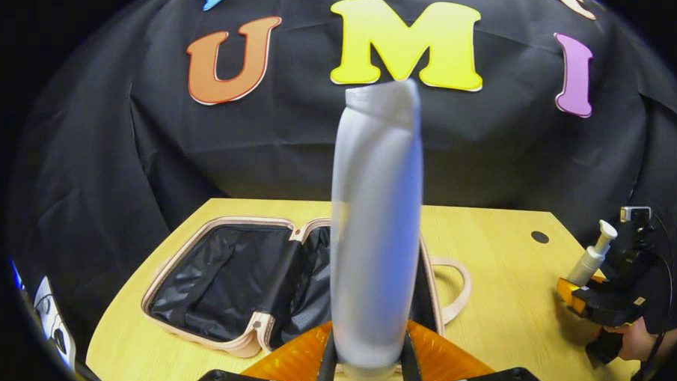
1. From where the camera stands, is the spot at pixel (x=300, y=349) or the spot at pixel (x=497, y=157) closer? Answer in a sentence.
Looking at the spot at pixel (x=300, y=349) and the spot at pixel (x=497, y=157), what sits nearer the lens is the spot at pixel (x=300, y=349).
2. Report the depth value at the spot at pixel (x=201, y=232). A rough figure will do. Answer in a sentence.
The spot at pixel (x=201, y=232) lies at roughly 43cm from the camera.
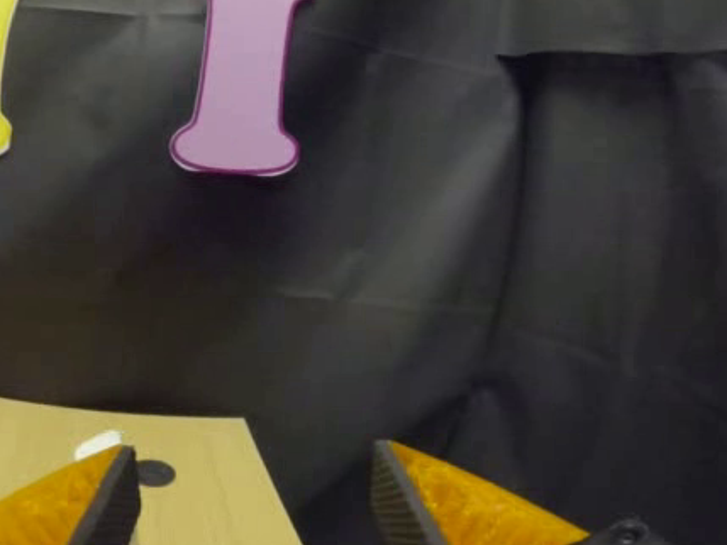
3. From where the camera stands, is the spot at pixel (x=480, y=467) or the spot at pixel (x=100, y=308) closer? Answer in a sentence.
Looking at the spot at pixel (x=480, y=467) and the spot at pixel (x=100, y=308), what sits nearer the lens is the spot at pixel (x=100, y=308).
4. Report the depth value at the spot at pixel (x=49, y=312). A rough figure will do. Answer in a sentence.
The spot at pixel (x=49, y=312) lies at roughly 65cm from the camera.
